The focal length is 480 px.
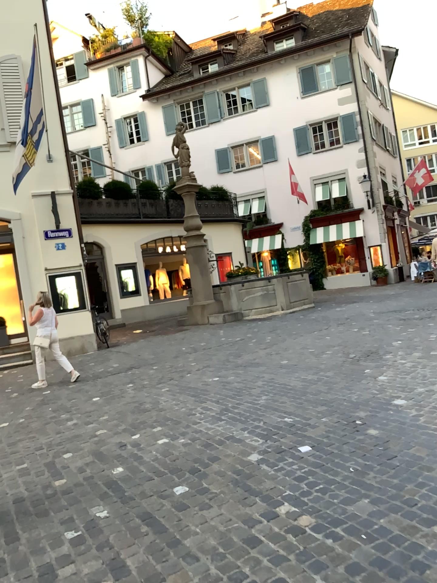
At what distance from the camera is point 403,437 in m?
3.44

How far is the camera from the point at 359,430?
3.67 metres

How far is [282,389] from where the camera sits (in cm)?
497

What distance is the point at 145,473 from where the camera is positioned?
11.2 feet

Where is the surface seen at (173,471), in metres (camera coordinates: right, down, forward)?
(-0.31, 1.31, 3.40)

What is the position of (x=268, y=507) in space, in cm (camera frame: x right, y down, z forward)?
(29, 126, 273)

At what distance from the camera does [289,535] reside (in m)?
2.45

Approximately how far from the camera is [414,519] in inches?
95.6

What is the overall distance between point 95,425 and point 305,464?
2.33 m

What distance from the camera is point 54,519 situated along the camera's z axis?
295 centimetres

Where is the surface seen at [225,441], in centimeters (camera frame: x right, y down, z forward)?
(6, 123, 381)

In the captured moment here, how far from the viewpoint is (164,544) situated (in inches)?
99.3

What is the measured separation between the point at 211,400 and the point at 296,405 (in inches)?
36.6

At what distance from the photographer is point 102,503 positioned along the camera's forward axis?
3.06m
